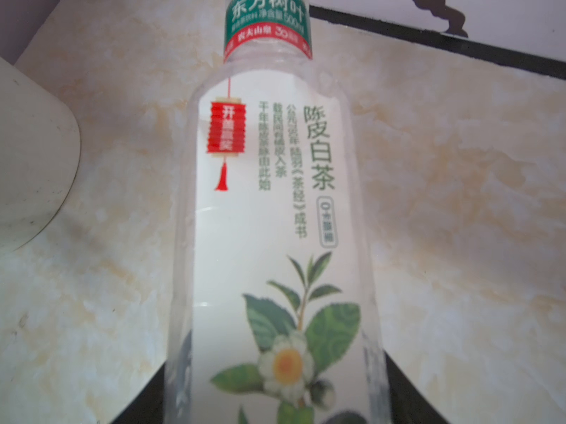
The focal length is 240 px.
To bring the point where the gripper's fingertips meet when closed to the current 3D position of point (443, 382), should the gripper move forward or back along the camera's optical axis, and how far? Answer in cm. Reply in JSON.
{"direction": "forward", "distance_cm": 10.0}

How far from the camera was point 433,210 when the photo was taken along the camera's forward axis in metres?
0.222

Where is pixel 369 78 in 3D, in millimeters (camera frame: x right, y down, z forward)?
(95, -139, 259)

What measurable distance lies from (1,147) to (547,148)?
51.1 centimetres

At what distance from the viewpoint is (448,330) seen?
0.664 ft

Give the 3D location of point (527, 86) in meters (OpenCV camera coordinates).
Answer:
(0.236, -0.114, 0.231)

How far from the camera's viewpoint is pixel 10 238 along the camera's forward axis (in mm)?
265

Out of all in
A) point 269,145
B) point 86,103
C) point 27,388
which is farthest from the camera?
point 86,103

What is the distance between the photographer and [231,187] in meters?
0.067

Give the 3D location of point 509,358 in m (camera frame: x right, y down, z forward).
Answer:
(0.175, 0.106, 0.193)

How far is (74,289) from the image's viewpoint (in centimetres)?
26.4

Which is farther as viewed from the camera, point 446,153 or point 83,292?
point 83,292

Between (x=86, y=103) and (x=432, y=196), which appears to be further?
(x=86, y=103)

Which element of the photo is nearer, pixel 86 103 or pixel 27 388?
pixel 27 388

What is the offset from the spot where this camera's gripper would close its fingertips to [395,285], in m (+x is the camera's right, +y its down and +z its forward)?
(0.102, 0.014, 0.119)

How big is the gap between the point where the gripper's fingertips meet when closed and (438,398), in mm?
182

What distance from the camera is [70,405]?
0.239 m

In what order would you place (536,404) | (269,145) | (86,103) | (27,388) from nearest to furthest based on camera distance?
(269,145) < (536,404) < (27,388) < (86,103)

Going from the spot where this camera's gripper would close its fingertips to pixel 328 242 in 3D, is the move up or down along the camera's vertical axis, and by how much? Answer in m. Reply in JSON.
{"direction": "up", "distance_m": 0.039}

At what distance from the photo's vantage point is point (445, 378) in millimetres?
197

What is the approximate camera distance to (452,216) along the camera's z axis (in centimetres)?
21.9

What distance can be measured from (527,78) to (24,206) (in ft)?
1.760

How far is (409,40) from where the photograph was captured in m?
0.273

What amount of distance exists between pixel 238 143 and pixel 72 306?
312mm

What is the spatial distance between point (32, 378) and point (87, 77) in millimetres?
356

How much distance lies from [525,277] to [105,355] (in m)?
0.390

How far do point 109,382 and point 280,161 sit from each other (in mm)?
294
